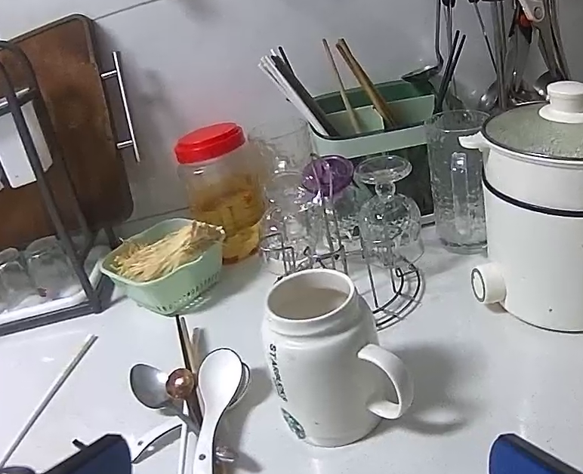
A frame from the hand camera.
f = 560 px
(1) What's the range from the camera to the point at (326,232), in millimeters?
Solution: 616 mm.
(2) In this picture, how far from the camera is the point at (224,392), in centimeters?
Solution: 48.9 cm.
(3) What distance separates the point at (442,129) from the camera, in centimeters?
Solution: 60.8 cm.
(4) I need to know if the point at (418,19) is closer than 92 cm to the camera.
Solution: Yes.
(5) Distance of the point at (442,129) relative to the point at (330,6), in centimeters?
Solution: 24.5 cm.
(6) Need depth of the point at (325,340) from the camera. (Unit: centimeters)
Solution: 38.8 cm.
